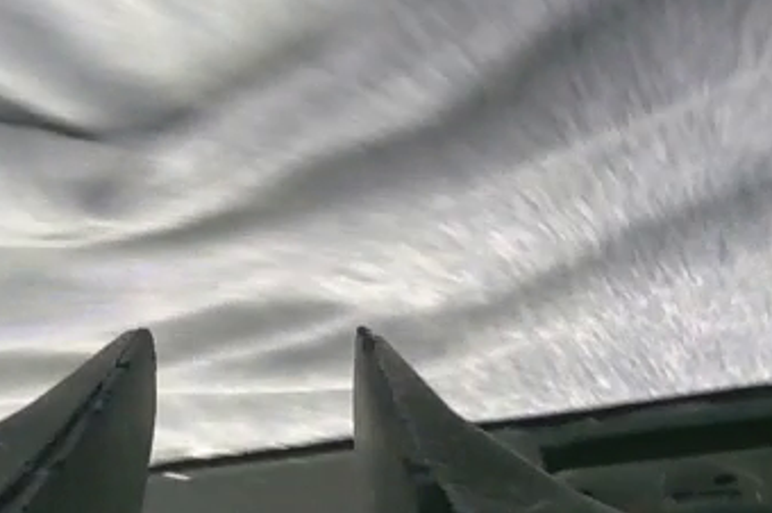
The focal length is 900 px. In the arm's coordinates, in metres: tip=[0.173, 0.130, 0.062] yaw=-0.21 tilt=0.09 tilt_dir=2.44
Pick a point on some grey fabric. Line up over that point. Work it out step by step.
Grey fabric: pixel (534, 39)
Spot straight below the gripper: (281, 143)
Gap right in the image ~ 0.047 m
Gap up in the image ~ 0.027 m
Image right, in the arm's axes = (cos(yaw), sin(yaw)) = (cos(-0.21), sin(-0.21)) = (0.978, -0.208)
Image up, in the arm's axes = (-sin(yaw), cos(yaw)) = (0.208, 0.978)
Move = gap right * image right + gap up * image up = 0.047 * (0.978, -0.208) + 0.027 * (0.208, 0.978) = (0.052, 0.017) m
Goal = tip + move = (0.173, 0.130) + (0.052, 0.017) = (0.225, 0.147) m
Distance to move = sqrt(0.052**2 + 0.017**2) = 0.055 m
Already lined up (within 0.02 m)? 0.055 >= 0.02, so no
